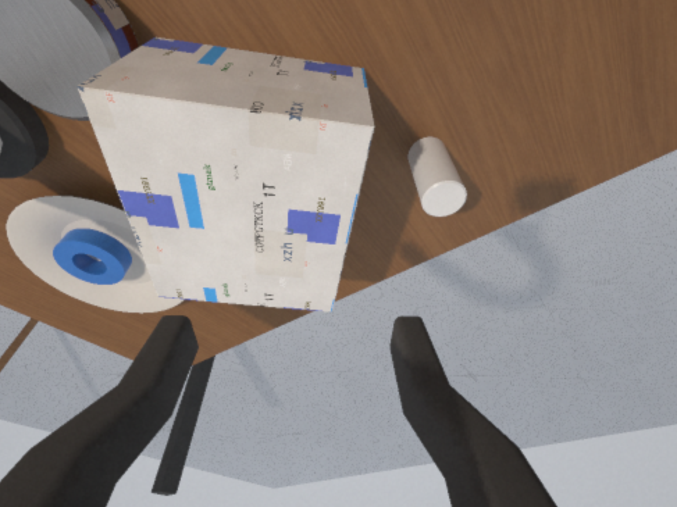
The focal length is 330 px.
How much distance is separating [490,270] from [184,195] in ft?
5.534

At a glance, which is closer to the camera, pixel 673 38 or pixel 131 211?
pixel 131 211

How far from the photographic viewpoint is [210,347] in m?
0.500

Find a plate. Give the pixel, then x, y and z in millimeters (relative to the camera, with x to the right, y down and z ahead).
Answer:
[64, 217], at (-261, -34, 312)

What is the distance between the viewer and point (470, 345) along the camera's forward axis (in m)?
2.157

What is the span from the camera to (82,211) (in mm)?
304

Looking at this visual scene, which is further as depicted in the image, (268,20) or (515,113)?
(515,113)

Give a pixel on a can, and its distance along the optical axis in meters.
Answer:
(50, 42), 0.188 meters

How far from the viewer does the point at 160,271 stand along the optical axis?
238mm

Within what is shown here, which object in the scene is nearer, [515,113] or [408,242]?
[515,113]

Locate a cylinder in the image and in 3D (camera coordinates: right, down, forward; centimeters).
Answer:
[435, 178], at (6.5, -5.0, 22.6)

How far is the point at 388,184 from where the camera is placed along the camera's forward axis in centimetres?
29.7

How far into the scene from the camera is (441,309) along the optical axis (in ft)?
6.169

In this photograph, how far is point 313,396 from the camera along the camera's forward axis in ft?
8.992

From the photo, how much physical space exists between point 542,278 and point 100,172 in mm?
1886

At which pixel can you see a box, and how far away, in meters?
[235,168], 0.179 meters

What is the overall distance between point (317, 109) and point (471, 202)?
19.7 centimetres

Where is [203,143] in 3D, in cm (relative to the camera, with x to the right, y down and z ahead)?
(-6.9, -5.6, 16.9)

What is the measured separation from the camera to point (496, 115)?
255 millimetres

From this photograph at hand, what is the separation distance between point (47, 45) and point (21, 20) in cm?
1.4

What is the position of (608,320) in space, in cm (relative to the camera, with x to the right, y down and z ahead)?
(156.1, 38.8, 195.7)
